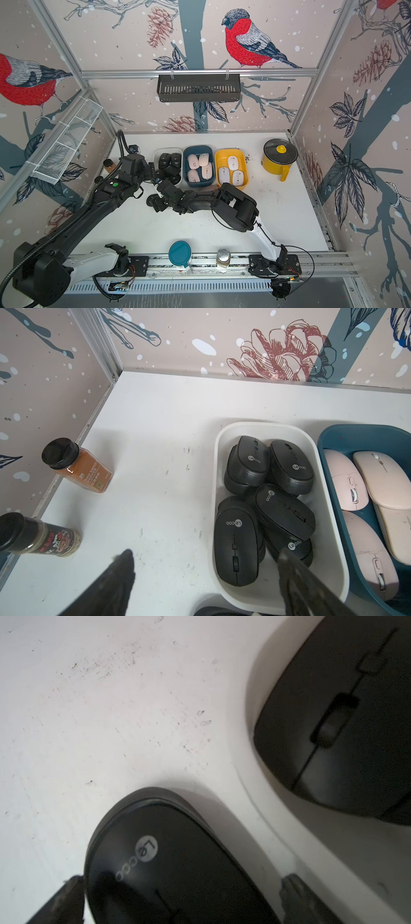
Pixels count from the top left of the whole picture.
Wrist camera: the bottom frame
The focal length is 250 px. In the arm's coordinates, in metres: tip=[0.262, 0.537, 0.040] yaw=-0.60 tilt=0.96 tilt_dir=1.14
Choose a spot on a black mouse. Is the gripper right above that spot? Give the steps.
Black mouse: pixel (176, 892)
Going straight down, the gripper lands at: (184, 887)
Offset right in the image ≈ -0.002 m
Offset up in the image ≈ -0.001 m
Image right, in the arm's axes = (cos(yaw), sin(yaw)) = (cos(-0.60), sin(-0.60)) = (0.825, -0.565)
Image up, in the arm's axes = (-sin(yaw), cos(yaw)) = (0.565, 0.825)
Move = offset right × image right + offset up × image up = -0.002 × (0.825, -0.565) + (-0.001) × (0.565, 0.825) = (-0.002, 0.000) m
New position = tip + move = (0.262, 0.537) + (-0.002, 0.000) = (0.260, 0.537) m
Length of the move = √((-0.002)² + 0.000²) = 0.002 m
Lined up (within 0.02 m)? 0.002 < 0.02, so yes
